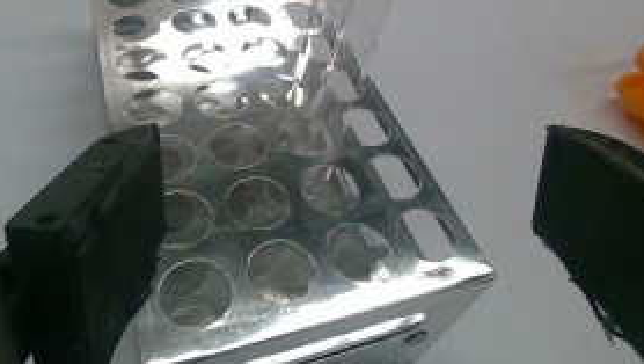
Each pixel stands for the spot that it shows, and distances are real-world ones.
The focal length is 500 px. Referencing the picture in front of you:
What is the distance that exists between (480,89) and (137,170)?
29.2 centimetres

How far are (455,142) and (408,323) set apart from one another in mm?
155

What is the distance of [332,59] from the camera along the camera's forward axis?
0.635 ft

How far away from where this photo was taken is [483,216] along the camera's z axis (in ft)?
0.86

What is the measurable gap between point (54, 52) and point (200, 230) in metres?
0.21

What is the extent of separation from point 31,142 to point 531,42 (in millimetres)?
343

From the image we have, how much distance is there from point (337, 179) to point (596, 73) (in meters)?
0.29

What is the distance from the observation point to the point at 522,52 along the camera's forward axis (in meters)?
0.37

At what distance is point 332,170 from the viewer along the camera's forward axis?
166mm

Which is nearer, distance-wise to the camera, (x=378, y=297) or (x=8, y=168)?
(x=378, y=297)

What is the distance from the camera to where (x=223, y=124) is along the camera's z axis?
0.557 feet

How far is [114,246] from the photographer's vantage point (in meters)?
0.07

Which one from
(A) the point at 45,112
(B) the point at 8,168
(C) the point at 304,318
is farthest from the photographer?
(A) the point at 45,112

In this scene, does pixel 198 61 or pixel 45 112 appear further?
pixel 45 112

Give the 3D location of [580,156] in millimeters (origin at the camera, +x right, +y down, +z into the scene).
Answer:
(44, -5, 88)

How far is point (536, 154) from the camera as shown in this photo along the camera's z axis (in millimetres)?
302

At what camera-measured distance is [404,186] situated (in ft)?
0.55

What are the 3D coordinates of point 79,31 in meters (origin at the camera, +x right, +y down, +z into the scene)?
(-0.150, -0.093, 0.298)

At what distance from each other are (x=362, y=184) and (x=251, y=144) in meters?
0.04

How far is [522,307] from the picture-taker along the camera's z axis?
0.771 feet

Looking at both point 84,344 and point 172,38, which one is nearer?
point 84,344

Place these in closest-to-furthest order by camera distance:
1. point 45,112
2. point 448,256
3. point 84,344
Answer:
point 84,344, point 448,256, point 45,112

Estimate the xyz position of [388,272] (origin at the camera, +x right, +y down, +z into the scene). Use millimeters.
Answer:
(19, 25, 146)
